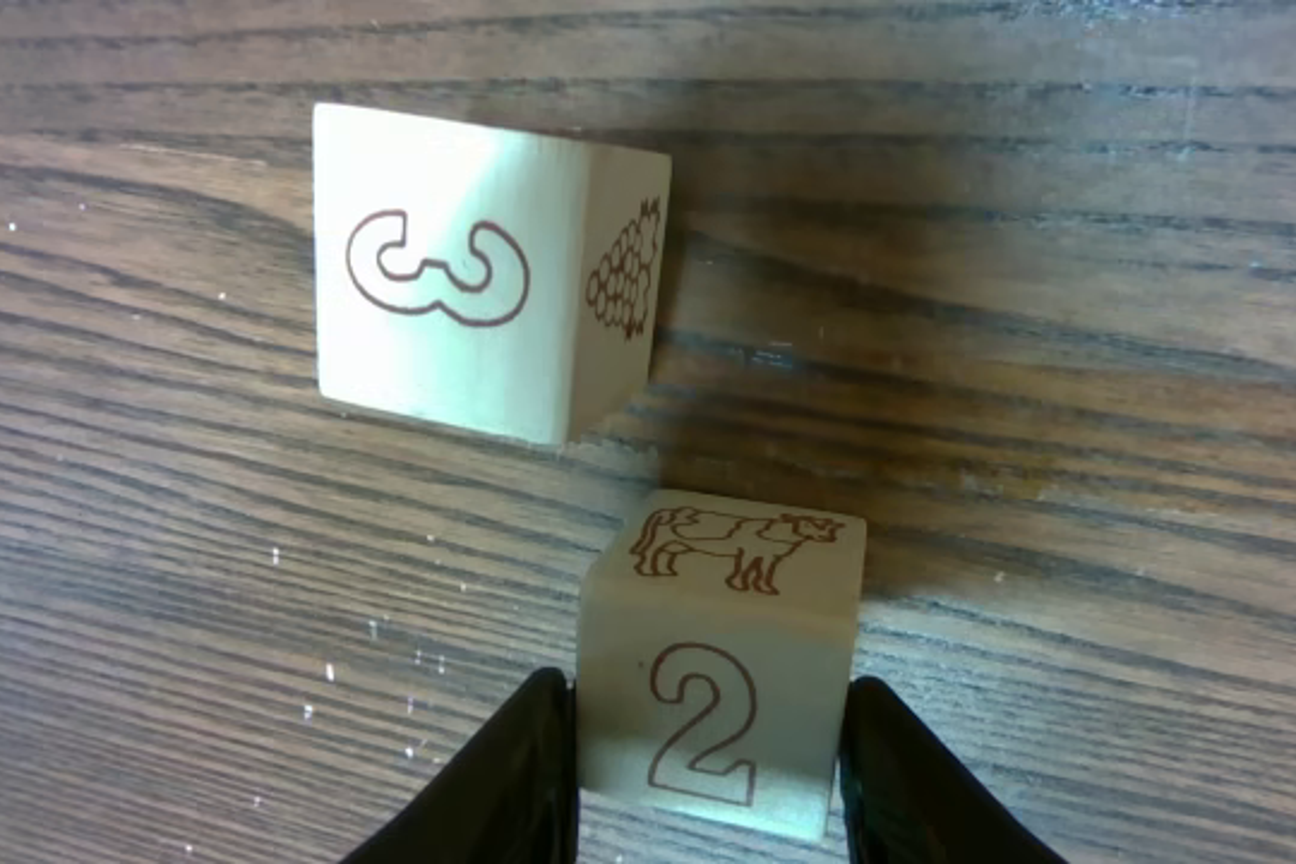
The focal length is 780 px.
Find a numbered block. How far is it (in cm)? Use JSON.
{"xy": [721, 591], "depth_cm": 8.6}
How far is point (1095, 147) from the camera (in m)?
0.09
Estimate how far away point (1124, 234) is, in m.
0.09
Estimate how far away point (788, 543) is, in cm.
9.8
